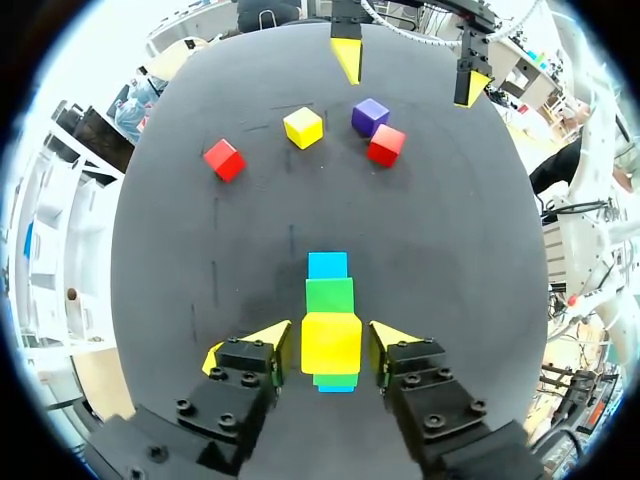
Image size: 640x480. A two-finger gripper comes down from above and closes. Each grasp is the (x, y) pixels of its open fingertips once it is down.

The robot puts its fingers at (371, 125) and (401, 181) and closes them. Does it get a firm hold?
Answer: No

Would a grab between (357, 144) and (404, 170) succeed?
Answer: Yes

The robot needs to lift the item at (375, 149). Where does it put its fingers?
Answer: [[359, 144], [406, 160]]

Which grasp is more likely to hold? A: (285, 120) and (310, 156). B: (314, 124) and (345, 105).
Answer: A

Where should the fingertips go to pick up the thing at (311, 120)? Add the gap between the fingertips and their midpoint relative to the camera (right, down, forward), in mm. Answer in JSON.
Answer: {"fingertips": [[281, 120], [328, 149]], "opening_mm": 74, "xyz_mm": [-30, -126, 214]}

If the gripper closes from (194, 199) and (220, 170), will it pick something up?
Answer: No

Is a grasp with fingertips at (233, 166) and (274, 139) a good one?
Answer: No

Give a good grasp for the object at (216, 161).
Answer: [[210, 179], [244, 149]]

